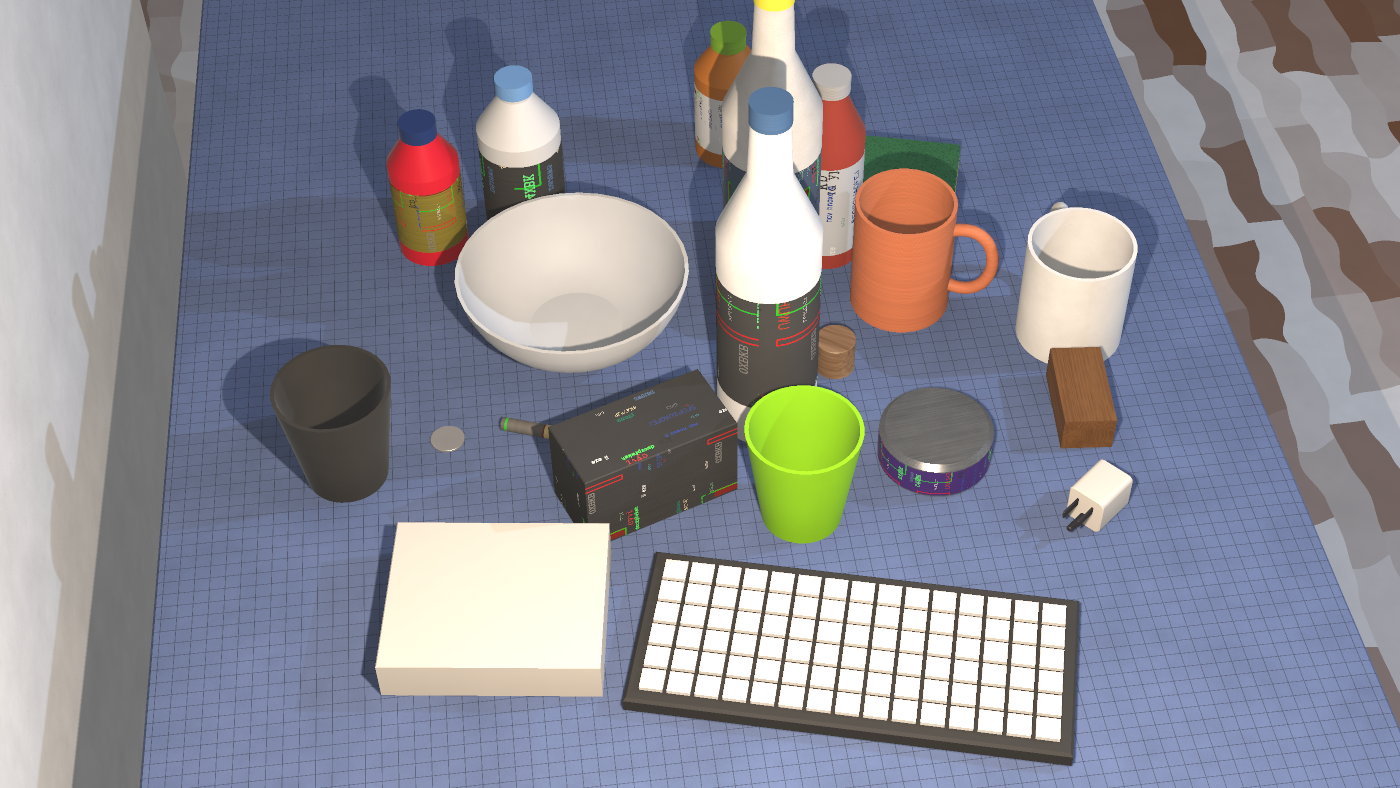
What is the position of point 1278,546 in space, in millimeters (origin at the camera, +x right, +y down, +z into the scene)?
(418, 110, 1469)

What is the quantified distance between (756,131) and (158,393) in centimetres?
84.5

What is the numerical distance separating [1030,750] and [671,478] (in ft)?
1.05

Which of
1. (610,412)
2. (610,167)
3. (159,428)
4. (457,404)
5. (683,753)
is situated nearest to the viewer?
(683,753)

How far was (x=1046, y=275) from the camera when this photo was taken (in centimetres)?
153.7

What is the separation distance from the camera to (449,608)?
1.40 meters

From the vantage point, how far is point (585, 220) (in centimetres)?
165.4

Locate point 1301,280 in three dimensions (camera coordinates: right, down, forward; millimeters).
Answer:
(757, -143, 2559)

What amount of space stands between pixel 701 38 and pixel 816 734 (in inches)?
30.27

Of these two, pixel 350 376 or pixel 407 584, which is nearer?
pixel 407 584

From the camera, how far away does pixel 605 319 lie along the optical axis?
1631mm

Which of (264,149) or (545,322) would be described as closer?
(545,322)

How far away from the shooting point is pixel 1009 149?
1773mm

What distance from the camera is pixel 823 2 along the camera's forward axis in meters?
1.92

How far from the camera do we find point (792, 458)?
4.912ft

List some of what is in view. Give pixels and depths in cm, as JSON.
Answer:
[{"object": "bottle", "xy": [426, 192], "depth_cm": 162.4}, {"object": "cylinder", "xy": [836, 351], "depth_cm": 156.7}]

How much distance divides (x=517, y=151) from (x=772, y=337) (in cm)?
29.1

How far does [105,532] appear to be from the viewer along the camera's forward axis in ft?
5.51
